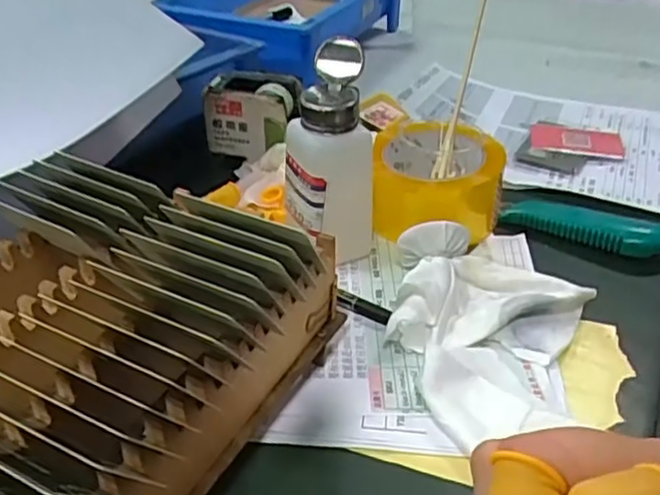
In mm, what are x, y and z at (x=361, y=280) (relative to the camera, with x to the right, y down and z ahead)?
(23, 24, 479)

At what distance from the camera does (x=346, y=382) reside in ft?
1.310

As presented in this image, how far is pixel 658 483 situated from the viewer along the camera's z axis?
6.17 inches

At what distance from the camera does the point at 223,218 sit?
35.4 centimetres

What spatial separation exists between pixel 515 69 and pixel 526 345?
421 mm

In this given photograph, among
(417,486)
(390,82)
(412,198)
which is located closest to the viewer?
(417,486)

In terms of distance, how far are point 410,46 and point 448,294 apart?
49.4 cm

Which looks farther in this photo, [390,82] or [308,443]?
[390,82]

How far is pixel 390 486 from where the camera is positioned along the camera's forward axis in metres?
0.345

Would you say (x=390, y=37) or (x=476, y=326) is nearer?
(x=476, y=326)

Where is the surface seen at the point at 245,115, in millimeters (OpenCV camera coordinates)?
(-72, -113, 564)

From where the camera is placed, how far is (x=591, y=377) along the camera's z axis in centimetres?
40.7

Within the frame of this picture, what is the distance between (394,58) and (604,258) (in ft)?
1.371

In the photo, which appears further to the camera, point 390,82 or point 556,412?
point 390,82

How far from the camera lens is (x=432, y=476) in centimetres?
34.8

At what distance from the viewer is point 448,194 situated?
489 millimetres

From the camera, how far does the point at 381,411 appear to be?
380 millimetres

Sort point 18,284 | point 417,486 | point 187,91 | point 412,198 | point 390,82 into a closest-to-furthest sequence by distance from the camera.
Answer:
1. point 417,486
2. point 18,284
3. point 412,198
4. point 187,91
5. point 390,82

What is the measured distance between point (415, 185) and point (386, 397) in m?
0.167

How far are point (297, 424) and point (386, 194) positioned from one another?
205mm

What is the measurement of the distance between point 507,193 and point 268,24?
0.945 feet

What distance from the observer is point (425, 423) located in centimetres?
37.1

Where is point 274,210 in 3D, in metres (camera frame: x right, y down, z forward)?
(-0.044, -0.029, 0.525)
